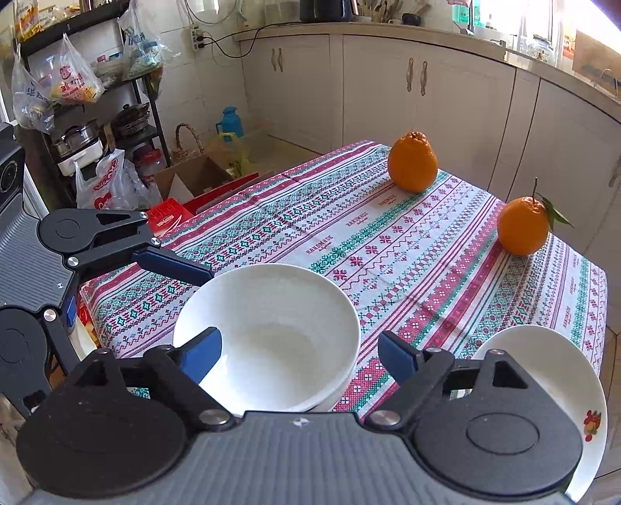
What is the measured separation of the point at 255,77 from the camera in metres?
1.513

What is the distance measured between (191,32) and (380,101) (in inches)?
46.42

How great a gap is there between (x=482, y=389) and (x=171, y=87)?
1.857 metres

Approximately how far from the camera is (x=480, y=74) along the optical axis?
0.665 m

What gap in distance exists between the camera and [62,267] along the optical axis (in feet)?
0.404

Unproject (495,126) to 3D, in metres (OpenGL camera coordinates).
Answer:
(0.669, 0.482, -0.741)

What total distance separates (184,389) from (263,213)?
345mm

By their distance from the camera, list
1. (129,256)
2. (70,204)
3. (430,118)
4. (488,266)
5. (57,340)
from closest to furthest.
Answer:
(57,340) → (129,256) → (488,266) → (430,118) → (70,204)

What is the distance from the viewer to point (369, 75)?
100.4 cm

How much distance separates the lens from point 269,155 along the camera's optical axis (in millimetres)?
1763

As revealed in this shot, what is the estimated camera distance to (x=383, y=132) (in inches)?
44.76

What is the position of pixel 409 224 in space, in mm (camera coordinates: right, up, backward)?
(147, 58, -369)

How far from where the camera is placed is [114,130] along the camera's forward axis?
45.21 inches

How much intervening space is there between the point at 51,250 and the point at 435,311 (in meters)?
0.326

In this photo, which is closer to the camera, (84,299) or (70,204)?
(84,299)

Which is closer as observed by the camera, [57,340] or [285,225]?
[57,340]

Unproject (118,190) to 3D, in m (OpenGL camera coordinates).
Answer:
(-0.775, 0.327, -1.028)

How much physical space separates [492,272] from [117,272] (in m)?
0.485

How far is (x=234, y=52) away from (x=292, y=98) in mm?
551

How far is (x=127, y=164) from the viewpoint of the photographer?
3.276 ft

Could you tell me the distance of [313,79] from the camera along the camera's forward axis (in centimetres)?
123.1

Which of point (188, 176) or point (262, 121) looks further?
point (262, 121)

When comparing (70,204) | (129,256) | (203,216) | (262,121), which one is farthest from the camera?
(262,121)
